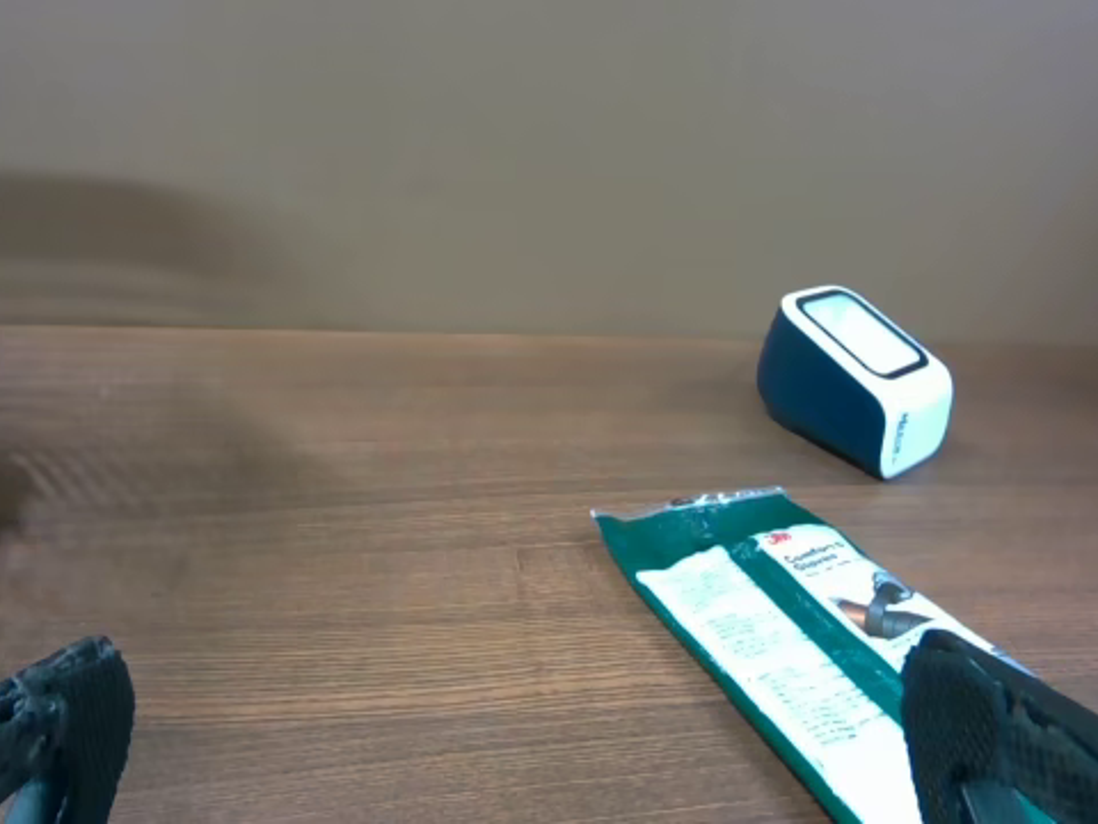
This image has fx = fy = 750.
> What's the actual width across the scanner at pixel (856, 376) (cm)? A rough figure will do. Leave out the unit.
14
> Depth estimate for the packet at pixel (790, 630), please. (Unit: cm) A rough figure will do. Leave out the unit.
34
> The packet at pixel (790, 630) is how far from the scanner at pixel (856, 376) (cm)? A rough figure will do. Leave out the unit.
20
